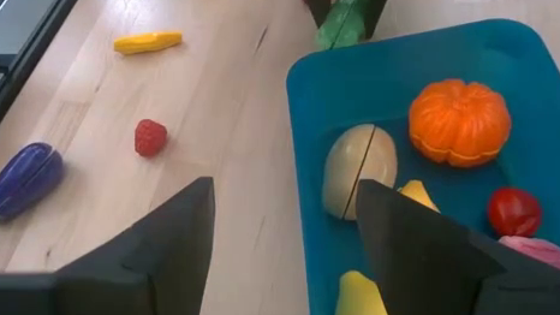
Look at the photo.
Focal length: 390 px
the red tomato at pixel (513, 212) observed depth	8.3 inches
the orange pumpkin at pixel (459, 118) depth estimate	8.6 inches
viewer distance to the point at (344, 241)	9.1 inches
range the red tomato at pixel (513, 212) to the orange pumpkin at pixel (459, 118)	2.1 inches
